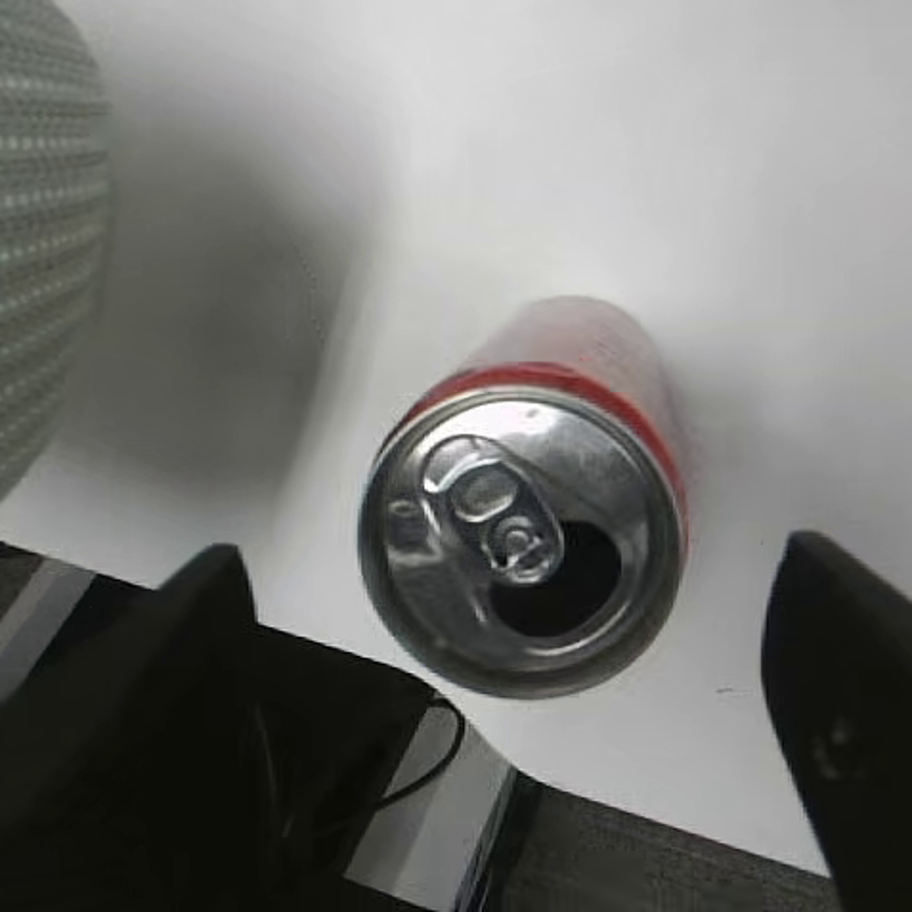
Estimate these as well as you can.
### Fingertips: closer than 0.6 inches to the cola @ column 528, row 532?
A. Yes B. No
B. No

